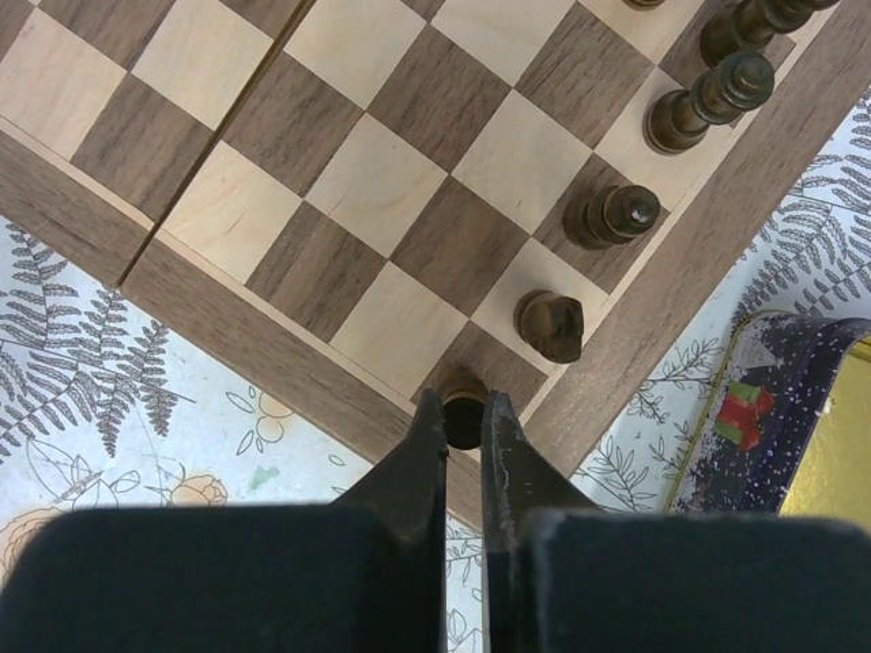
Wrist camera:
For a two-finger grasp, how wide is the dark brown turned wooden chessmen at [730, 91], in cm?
Just about 1.2 cm.
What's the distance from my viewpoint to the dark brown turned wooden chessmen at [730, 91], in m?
Estimated at 0.129 m.
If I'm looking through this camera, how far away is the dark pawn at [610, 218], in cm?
Roughly 14.1 cm.
